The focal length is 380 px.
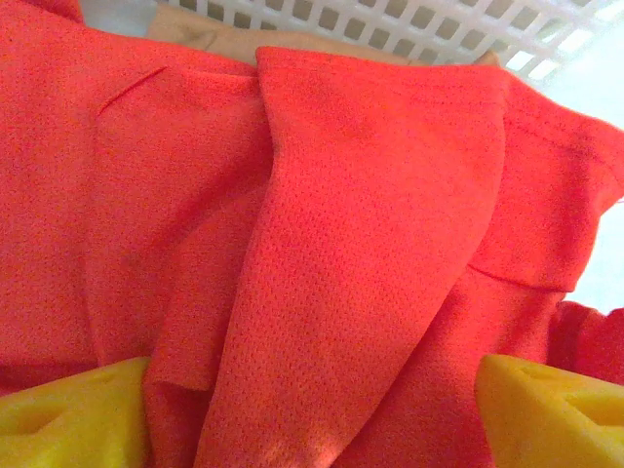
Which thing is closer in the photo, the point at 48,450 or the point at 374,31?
the point at 48,450

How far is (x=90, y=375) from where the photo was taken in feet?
0.264

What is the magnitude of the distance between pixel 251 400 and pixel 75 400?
3.3 centimetres

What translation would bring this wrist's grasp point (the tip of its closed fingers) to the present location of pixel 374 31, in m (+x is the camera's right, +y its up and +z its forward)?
(0.022, 0.110, 0.049)

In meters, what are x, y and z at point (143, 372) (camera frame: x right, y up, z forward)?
(-0.038, -0.031, 0.085)

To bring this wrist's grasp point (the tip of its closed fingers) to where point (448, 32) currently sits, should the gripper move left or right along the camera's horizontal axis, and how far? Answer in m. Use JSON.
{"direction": "right", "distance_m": 0.048}

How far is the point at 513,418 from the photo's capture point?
7.8 cm

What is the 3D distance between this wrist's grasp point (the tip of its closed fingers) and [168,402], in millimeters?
35

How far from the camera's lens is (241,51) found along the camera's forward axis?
0.443 feet

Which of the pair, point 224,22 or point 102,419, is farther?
point 224,22

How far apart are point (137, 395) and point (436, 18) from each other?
0.146 meters

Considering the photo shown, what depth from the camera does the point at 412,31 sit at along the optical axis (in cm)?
14.0

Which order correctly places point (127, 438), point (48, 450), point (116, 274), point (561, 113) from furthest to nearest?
point (561, 113), point (116, 274), point (127, 438), point (48, 450)

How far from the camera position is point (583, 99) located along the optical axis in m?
0.180

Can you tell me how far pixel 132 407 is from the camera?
80mm

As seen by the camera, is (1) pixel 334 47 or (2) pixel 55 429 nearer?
(2) pixel 55 429

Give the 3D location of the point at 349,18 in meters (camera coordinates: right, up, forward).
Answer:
(0.014, 0.079, 0.139)

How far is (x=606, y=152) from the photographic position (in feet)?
0.435

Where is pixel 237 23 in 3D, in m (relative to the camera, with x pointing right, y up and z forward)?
(-0.028, 0.079, 0.143)

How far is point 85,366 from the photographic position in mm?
99

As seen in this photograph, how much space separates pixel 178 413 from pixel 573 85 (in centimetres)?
20.3

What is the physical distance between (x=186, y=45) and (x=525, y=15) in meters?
0.116

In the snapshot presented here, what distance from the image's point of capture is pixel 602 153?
132 millimetres

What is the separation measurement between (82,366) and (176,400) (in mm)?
36

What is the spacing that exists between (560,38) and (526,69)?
0.015 meters

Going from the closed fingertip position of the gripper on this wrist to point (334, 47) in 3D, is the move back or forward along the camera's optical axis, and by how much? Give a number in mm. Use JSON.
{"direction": "forward", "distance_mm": 50}

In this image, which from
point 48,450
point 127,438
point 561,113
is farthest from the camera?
point 561,113
